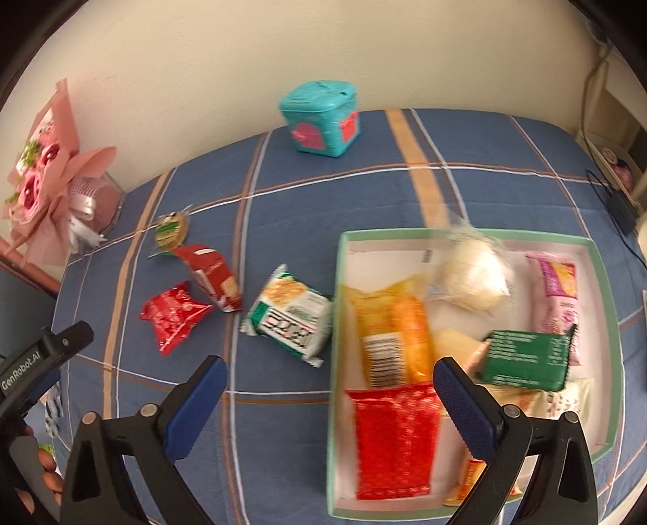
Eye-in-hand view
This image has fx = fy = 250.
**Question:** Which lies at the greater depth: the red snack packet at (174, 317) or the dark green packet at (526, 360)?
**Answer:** The red snack packet.

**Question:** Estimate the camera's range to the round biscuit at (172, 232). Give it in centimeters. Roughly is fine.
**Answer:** 27 centimeters.

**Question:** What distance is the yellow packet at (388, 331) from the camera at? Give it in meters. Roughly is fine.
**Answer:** 0.15 meters.

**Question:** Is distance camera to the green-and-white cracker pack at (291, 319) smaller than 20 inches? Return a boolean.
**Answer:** True

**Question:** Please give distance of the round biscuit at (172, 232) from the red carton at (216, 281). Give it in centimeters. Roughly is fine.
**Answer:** 14 centimeters.

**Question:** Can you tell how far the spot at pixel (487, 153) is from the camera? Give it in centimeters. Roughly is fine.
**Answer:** 25 centimeters.

